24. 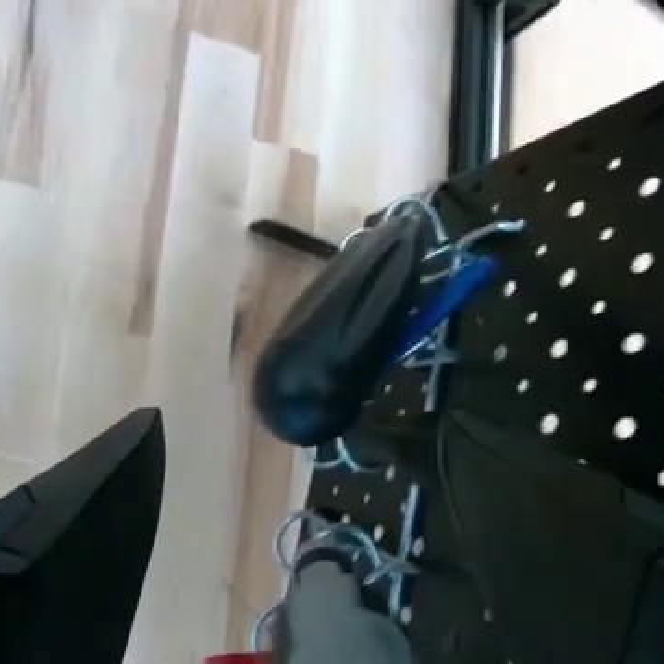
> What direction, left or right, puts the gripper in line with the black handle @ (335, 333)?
right
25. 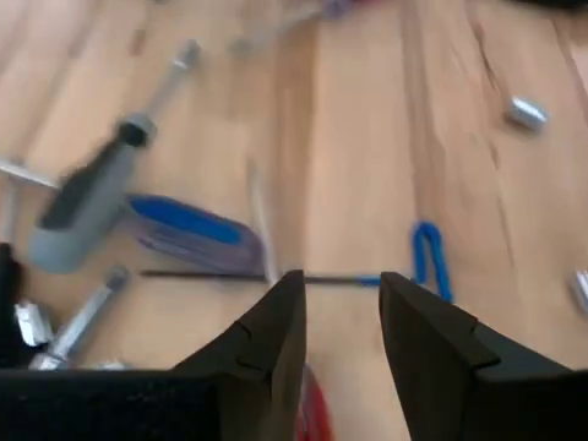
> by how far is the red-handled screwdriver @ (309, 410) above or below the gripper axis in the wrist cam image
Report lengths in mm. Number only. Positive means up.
-93
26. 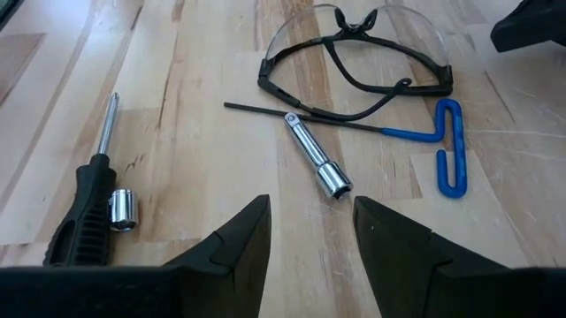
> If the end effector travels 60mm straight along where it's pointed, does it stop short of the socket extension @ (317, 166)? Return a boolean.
True
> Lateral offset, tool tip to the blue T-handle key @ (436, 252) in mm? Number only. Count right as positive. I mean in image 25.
+66
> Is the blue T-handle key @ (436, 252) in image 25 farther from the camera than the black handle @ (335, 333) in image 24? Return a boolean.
True
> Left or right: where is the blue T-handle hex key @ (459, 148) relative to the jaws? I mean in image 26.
right
